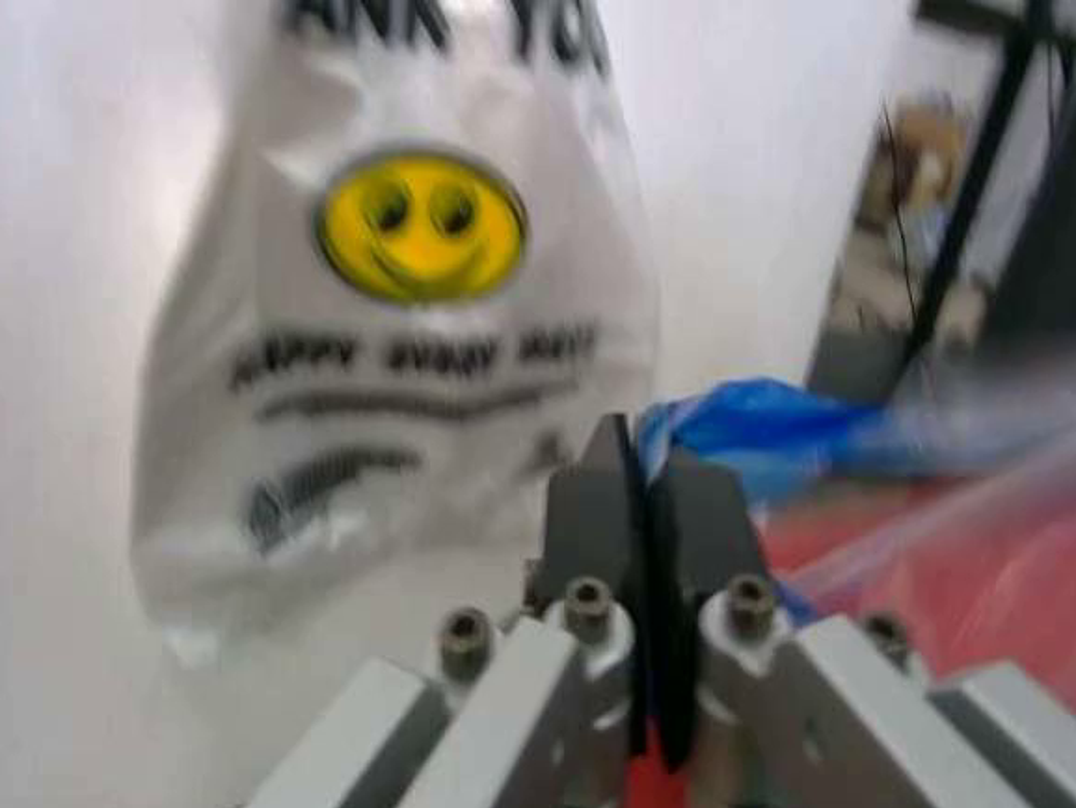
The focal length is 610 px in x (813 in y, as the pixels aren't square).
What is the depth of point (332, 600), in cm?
40.5
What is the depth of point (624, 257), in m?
0.39
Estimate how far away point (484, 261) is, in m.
0.34
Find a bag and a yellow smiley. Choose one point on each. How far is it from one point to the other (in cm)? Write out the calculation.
Bag: at (412, 308), depth ≈ 33.7 cm
Yellow smiley: at (419, 228), depth ≈ 32.8 cm
Difference across the image ≈ 3.2 cm
Depth difference = 33.7 - 32.8 = 0.9 cm
Distance = sqrt(difference across the image^2 + depth difference^2) = sqrt(3.2^2 + 0.9^2) = 3.3 cm
